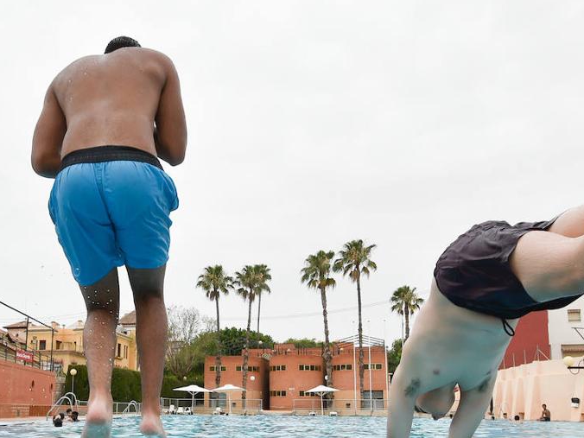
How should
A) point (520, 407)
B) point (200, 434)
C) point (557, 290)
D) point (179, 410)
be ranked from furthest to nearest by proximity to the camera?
point (179, 410), point (520, 407), point (200, 434), point (557, 290)

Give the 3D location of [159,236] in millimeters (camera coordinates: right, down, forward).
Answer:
(-595, 78, 2926)

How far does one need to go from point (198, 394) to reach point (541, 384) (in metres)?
35.4

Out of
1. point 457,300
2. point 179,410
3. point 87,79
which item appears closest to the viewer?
point 457,300

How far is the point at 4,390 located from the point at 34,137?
28.7 metres

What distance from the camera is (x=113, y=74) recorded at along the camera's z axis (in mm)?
3057

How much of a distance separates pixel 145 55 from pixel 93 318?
1284 millimetres

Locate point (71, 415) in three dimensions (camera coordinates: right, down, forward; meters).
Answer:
(-5.17, 4.63, 15.33)

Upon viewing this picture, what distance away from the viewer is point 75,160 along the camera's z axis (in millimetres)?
2841

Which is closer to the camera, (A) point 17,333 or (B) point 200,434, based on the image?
(B) point 200,434

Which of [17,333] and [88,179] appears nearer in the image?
[88,179]

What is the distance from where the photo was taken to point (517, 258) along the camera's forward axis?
2201mm

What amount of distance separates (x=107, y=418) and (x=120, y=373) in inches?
1964

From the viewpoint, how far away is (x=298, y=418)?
31.2m

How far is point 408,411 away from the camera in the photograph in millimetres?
2972

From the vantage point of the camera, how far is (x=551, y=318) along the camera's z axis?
4531cm

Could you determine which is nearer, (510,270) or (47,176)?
(510,270)

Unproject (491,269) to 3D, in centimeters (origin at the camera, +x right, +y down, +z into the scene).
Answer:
(72, 18, 229)

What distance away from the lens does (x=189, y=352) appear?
2509 inches

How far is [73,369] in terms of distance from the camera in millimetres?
40583

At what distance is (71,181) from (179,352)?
63650 millimetres

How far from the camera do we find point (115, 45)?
130 inches

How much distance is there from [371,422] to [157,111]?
24.8m
